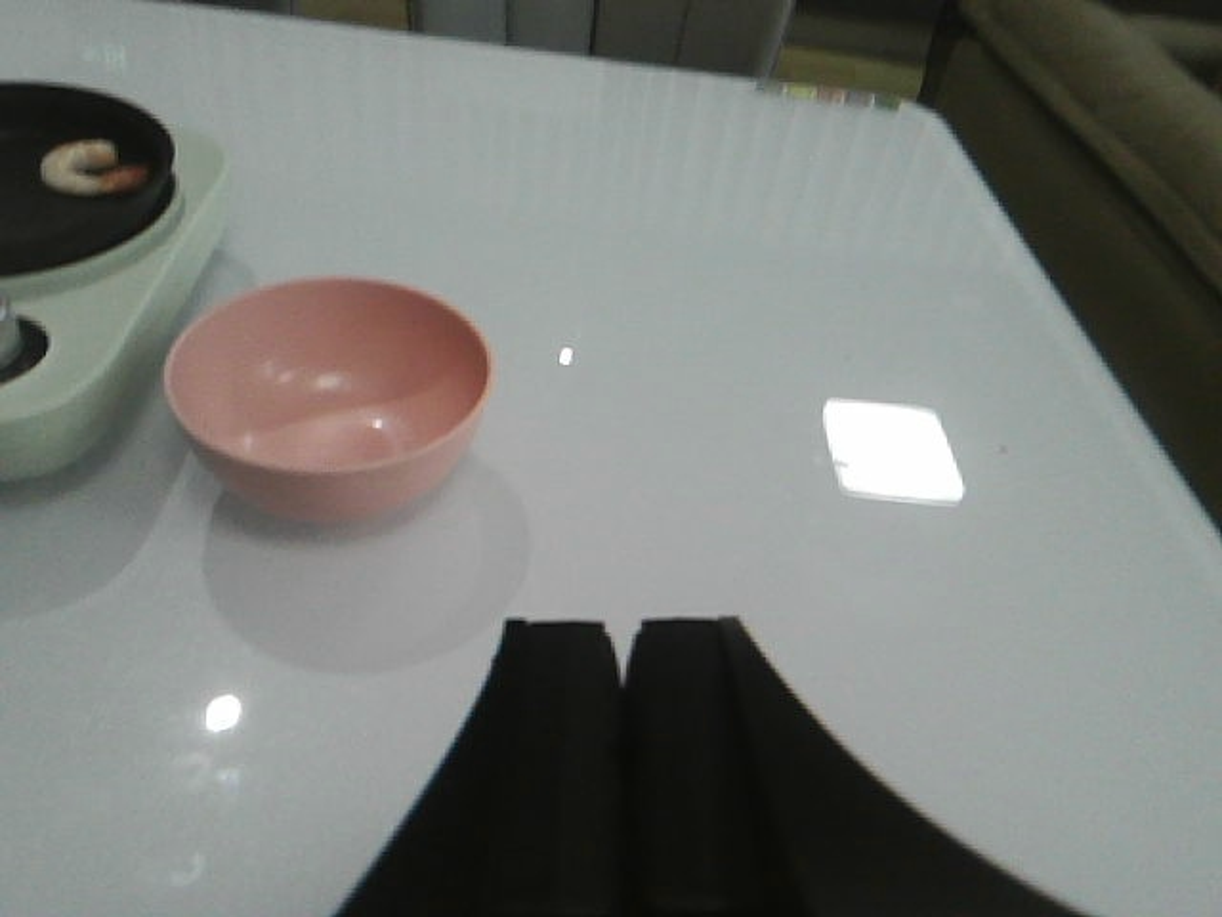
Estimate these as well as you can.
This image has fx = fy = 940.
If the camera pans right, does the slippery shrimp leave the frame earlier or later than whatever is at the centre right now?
earlier

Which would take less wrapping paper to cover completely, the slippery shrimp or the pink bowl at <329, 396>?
the slippery shrimp

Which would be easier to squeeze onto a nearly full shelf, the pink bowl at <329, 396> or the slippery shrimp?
the slippery shrimp

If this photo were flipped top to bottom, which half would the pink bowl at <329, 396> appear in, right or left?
left

